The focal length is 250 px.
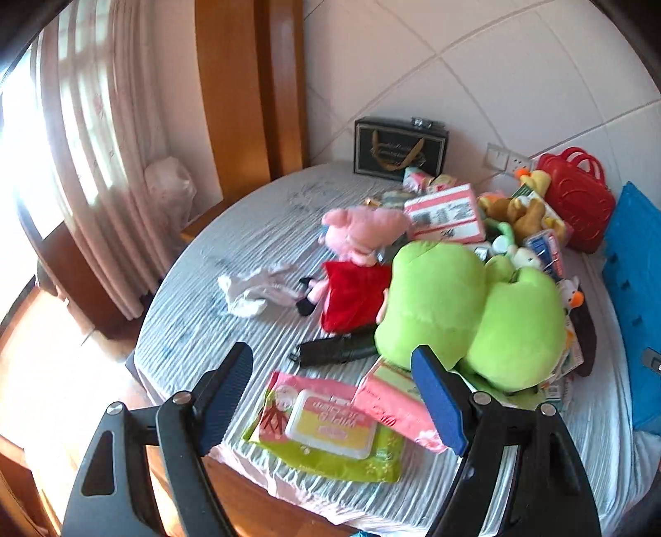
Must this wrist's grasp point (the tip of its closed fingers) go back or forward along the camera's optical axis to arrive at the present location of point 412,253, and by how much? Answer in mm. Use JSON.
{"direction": "forward", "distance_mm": 96}

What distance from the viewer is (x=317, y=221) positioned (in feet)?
1.86

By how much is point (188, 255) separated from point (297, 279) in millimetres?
271

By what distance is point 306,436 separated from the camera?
0.23 m

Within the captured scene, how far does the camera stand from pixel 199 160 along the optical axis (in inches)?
45.49

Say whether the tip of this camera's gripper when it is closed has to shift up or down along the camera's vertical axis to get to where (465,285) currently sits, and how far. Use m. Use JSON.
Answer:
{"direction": "up", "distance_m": 0.030}

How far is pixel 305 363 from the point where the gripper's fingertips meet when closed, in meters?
0.19

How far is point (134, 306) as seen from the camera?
1.20 metres

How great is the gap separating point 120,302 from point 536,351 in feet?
5.63

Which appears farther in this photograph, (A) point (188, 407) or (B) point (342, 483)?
(B) point (342, 483)

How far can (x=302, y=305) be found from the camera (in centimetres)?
35.0

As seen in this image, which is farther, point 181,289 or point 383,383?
point 181,289

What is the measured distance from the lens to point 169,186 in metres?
1.06

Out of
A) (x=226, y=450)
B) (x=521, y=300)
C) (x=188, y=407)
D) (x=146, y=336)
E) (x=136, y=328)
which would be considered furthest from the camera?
(x=136, y=328)

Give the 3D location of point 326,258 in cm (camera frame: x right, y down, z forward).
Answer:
(-0.4, -3.9, 47.3)

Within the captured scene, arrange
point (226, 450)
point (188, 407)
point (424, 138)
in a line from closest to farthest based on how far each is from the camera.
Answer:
point (188, 407) < point (226, 450) < point (424, 138)

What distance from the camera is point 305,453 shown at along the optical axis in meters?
0.21

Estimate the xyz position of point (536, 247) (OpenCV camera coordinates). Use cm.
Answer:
(30.3, -4.7, 27.7)

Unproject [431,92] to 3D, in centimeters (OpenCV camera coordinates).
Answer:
(30.9, -56.6, 57.0)

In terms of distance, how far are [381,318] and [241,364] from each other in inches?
9.04

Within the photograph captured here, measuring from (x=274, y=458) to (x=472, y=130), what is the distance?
0.91 m

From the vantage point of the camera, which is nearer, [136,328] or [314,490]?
[314,490]

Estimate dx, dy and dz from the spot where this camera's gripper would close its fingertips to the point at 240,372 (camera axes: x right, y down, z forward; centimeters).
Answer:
(-3.7, 0.4, -3.4)

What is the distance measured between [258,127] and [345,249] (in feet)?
2.27

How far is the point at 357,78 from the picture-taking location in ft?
2.07

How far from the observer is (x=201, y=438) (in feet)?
0.19

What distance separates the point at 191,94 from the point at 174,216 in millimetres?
692
